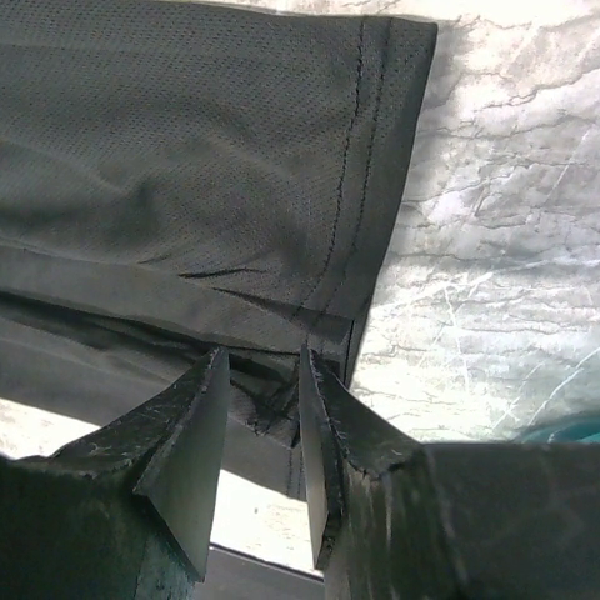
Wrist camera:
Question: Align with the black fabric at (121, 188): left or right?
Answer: The black fabric at (121, 188)? left.

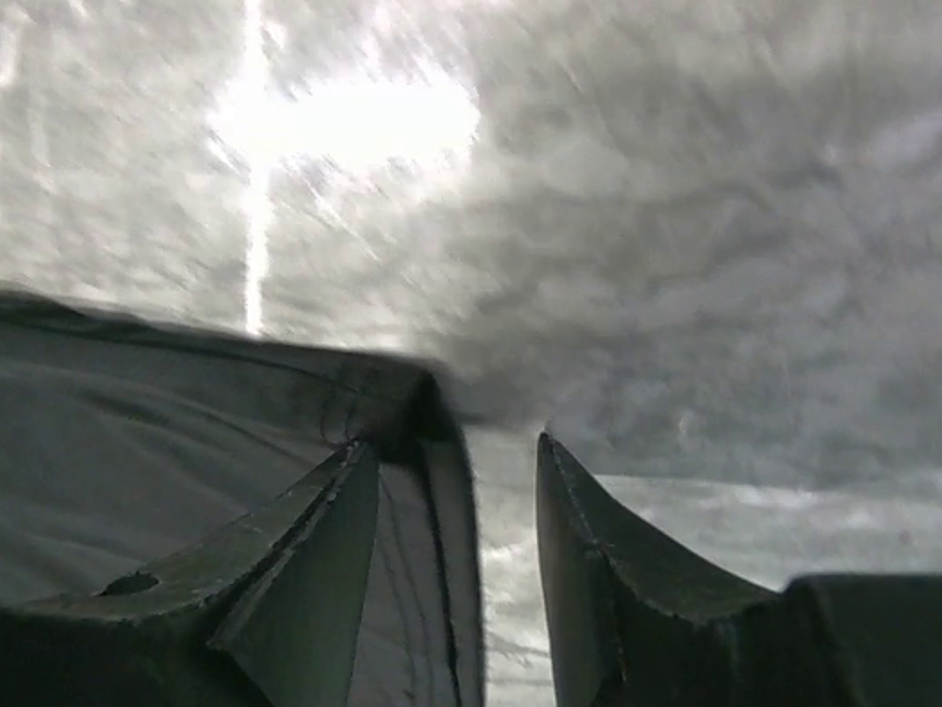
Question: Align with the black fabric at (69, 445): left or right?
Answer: The black fabric at (69, 445)? left.

